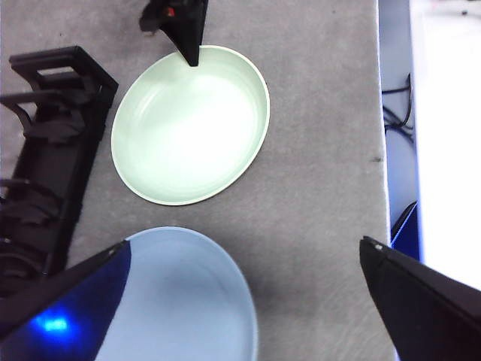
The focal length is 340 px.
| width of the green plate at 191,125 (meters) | 0.20 |
